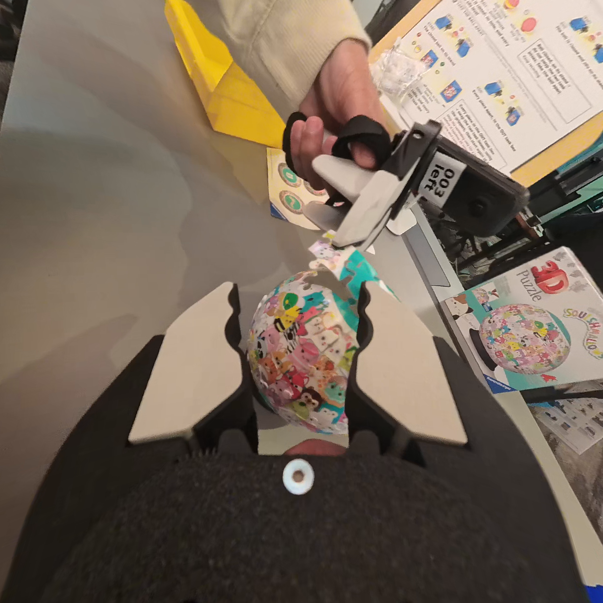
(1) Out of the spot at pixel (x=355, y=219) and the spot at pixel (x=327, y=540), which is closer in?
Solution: spot at pixel (x=327, y=540)
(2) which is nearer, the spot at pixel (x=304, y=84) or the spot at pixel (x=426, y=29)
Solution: spot at pixel (x=304, y=84)
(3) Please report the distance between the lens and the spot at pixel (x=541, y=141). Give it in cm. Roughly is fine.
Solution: 39
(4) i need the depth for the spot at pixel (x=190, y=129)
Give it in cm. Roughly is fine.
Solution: 33
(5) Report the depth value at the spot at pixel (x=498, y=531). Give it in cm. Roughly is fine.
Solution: 4
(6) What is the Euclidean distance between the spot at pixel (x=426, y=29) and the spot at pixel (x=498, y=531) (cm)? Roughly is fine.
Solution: 62
